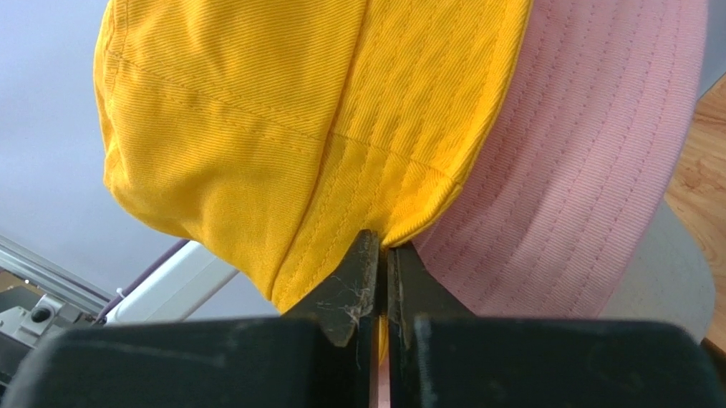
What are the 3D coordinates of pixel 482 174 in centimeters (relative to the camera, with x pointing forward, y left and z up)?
(13.0, -3.4, 0.9)

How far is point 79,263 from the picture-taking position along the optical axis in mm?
830

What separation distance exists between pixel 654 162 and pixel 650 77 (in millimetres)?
23

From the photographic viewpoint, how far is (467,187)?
131 millimetres

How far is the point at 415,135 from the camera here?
12.5 cm

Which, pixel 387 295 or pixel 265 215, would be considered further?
pixel 265 215

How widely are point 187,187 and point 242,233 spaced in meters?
0.023

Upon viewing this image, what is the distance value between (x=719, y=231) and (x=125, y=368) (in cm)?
57.6

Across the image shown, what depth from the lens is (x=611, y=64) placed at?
12.1 cm

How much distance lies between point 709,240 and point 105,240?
2.865 ft

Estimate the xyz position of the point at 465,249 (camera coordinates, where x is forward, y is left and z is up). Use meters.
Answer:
(0.132, -0.030, -0.013)

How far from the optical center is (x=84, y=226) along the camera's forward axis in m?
0.797

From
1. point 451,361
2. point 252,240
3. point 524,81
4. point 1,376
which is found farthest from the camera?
point 1,376

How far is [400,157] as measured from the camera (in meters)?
0.127

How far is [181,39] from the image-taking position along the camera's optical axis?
5.35 inches

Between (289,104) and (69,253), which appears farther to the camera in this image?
(69,253)

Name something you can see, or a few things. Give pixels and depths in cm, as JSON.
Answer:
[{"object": "yellow hat", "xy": [260, 94], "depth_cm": 13.3}, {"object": "pink hat", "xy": [582, 147], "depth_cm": 12.0}]

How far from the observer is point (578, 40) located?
124mm
